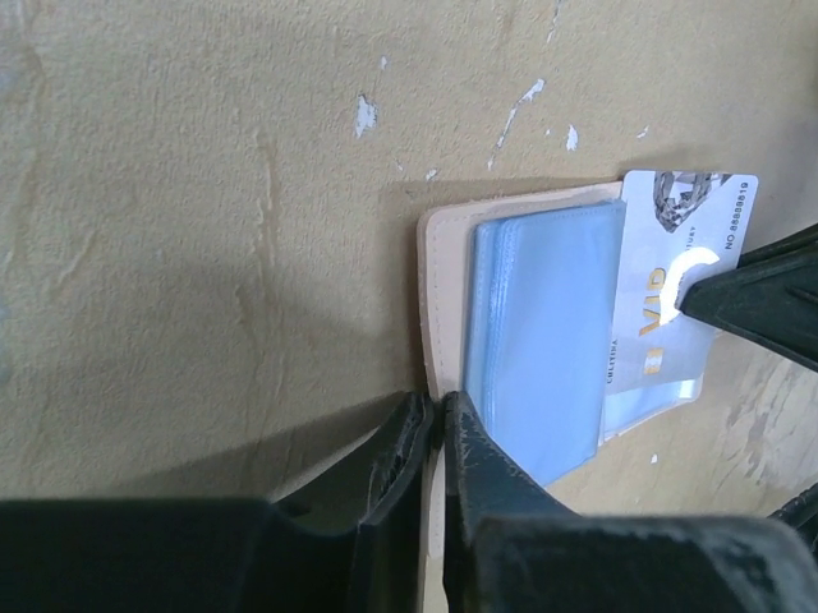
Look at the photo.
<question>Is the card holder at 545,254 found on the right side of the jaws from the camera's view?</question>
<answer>Yes</answer>
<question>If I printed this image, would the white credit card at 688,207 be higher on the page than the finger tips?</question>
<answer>Yes</answer>
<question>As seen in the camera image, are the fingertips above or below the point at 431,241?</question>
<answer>Below</answer>
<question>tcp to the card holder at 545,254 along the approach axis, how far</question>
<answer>Around 3.8 cm</answer>
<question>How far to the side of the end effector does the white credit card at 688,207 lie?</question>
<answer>Right: 8.8 cm</answer>
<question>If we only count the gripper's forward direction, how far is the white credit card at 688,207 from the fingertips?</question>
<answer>Around 8.1 cm</answer>
